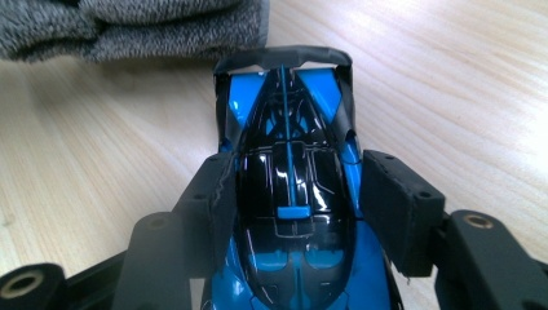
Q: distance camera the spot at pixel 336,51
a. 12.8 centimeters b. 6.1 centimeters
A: a.
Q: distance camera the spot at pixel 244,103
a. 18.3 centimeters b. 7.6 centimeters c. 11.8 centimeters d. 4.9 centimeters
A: c.
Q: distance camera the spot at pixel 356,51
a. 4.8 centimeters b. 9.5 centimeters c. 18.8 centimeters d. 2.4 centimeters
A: c.
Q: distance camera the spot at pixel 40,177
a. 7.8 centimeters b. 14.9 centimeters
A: b.
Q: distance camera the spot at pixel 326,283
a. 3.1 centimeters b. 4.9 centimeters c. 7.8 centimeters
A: c.
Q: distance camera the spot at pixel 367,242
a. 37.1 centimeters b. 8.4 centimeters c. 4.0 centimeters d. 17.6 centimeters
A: b.
